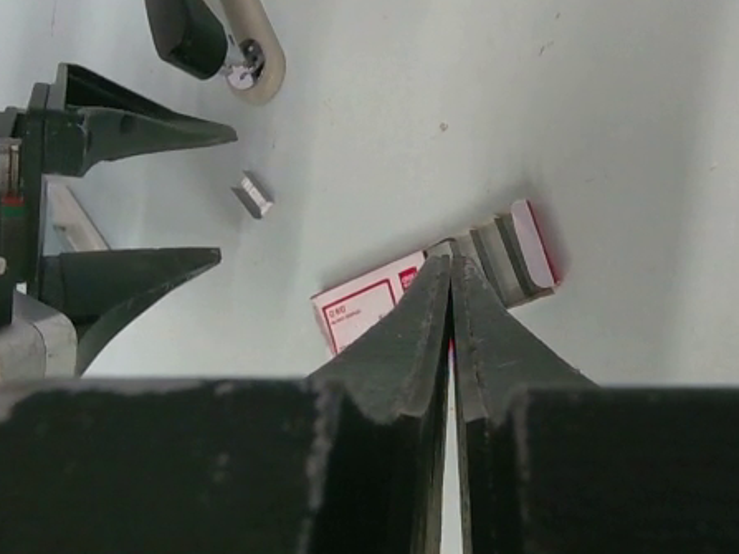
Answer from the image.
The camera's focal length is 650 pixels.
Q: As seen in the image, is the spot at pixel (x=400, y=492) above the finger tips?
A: No
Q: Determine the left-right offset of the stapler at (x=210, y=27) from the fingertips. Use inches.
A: Left 4.7in
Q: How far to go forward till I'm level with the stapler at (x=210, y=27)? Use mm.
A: 184mm
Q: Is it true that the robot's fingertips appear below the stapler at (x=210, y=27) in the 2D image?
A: Yes
